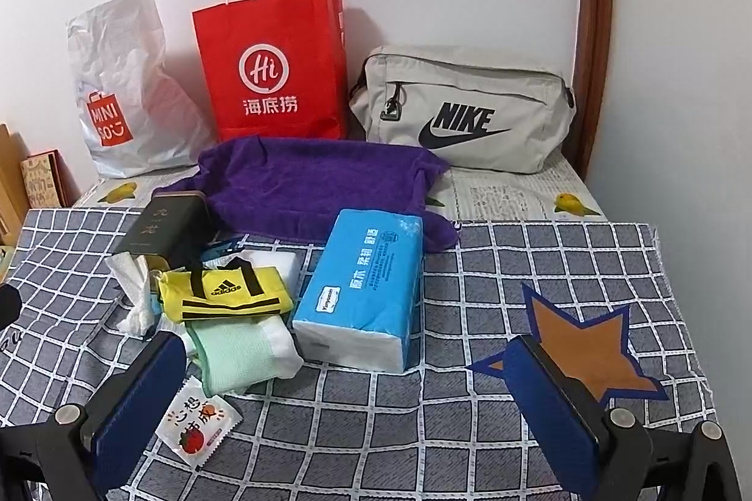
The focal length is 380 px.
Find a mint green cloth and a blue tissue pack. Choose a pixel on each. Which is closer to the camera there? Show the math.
Mint green cloth: pixel (240, 351), depth: about 26.4 cm
Blue tissue pack: pixel (369, 284), depth: about 30.6 cm
Compare the depths: 26.4 < 30.6
Answer: mint green cloth
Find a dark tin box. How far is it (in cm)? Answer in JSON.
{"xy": [166, 225], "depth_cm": 38.8}
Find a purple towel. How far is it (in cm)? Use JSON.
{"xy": [319, 182], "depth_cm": 54.9}
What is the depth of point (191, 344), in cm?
28.1
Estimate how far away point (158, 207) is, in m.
0.420
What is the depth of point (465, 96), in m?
0.526
